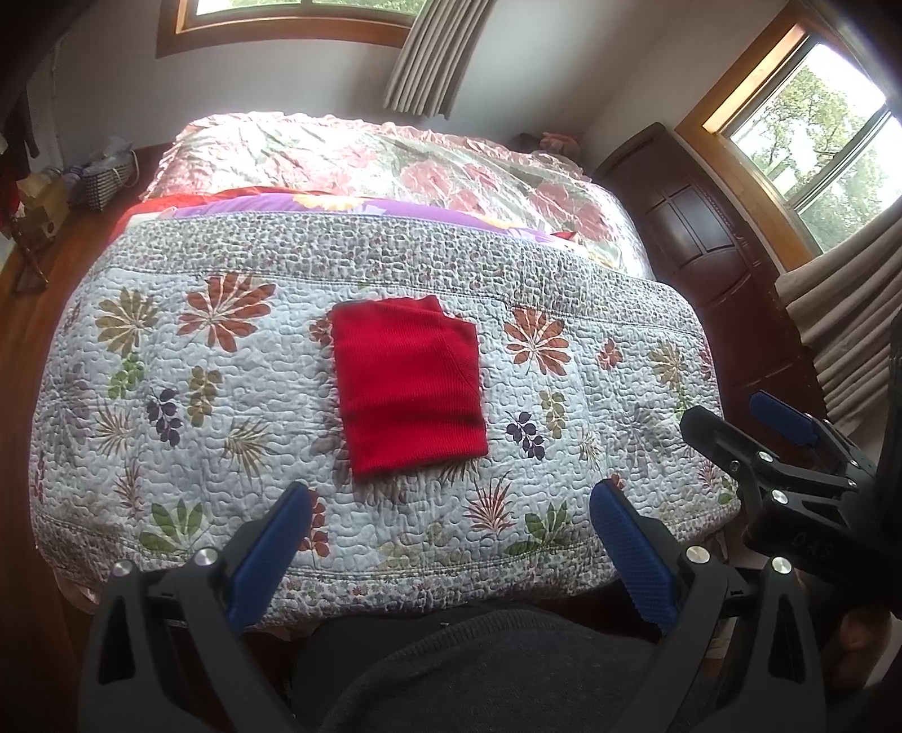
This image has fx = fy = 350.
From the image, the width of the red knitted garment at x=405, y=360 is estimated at 23.1 cm.
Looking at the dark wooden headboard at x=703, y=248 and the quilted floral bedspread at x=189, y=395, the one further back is the dark wooden headboard.
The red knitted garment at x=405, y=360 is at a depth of 55.2 cm.
